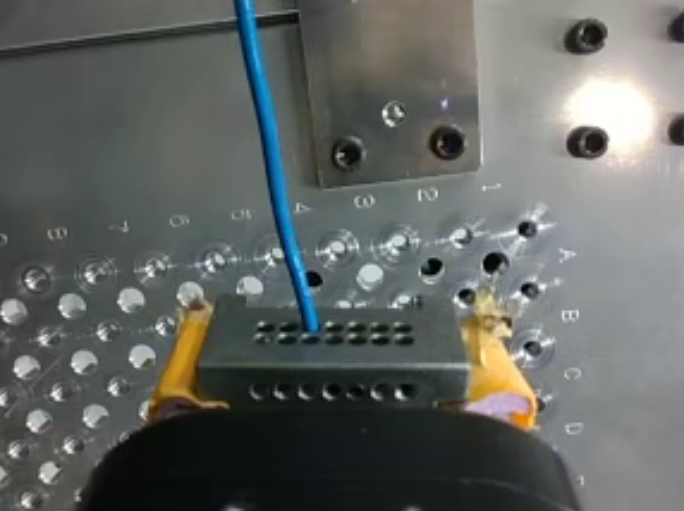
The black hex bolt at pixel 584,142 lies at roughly 21.9 centimetres from the camera.
